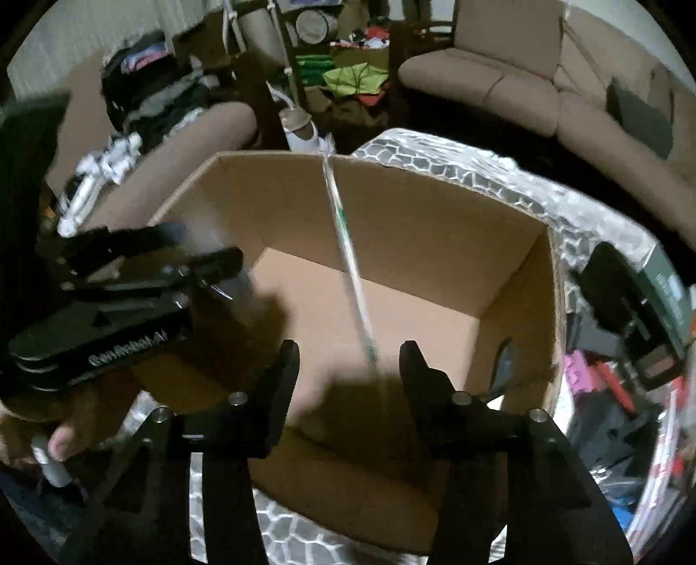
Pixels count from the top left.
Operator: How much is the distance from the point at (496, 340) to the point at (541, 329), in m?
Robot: About 0.073 m, straight-line.
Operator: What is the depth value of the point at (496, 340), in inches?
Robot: 7.3 in from the camera.
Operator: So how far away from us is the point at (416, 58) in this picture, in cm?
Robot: It's roughly 72.7 cm from the lens.
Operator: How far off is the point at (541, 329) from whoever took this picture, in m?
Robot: Somewhere near 0.116 m.
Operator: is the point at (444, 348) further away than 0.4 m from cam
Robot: No.
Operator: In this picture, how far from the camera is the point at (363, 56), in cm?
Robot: 90.2 cm or so.
